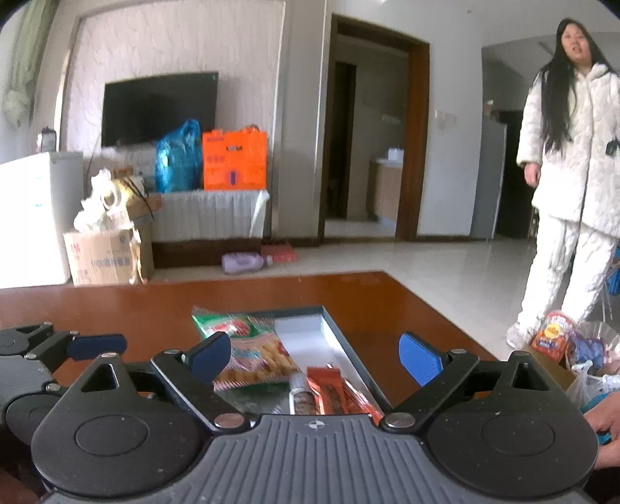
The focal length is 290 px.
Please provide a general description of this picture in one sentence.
The picture shows a robotic gripper in front of a brown table holding a tray of packaged items, with a person standing in a living room beyond it.
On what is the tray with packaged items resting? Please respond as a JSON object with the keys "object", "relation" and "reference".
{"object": "tray", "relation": "on", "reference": "table"}
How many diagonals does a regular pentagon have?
A regular pentagon has five diagonals.
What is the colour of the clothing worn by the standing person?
The standing person's clothing is white.
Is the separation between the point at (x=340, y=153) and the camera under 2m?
No
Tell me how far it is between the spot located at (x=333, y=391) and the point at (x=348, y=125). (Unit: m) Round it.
3.8m
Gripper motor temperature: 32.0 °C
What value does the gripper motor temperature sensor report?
32.0 °C
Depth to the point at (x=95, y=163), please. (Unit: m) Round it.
1.7m
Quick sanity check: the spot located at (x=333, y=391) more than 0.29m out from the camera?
No
